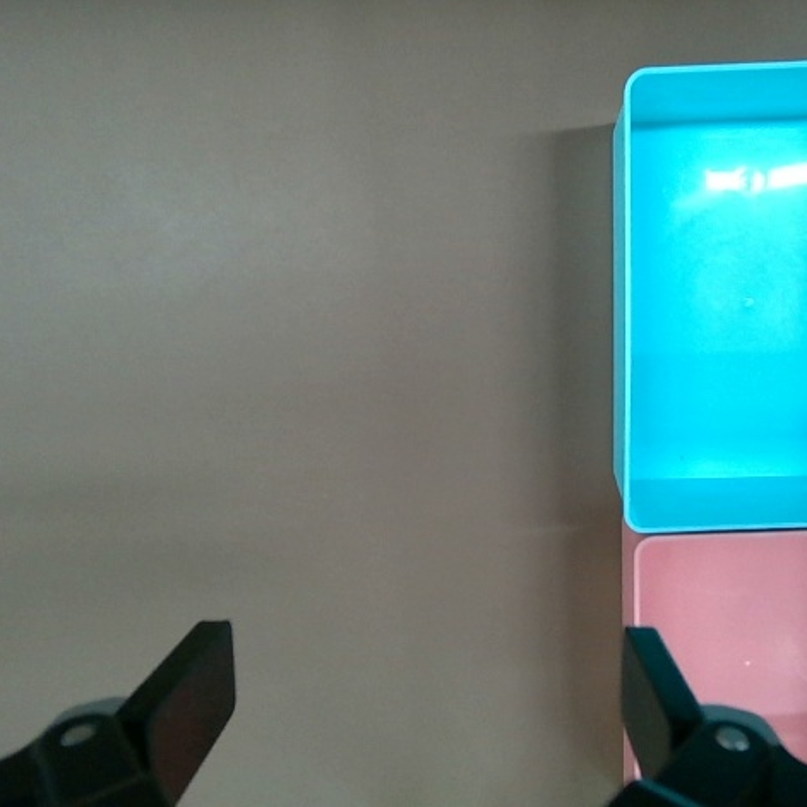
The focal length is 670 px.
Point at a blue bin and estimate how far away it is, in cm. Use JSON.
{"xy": [799, 199], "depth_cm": 53.9}
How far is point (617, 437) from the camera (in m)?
0.54
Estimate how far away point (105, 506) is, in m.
0.59
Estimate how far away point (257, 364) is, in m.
0.57
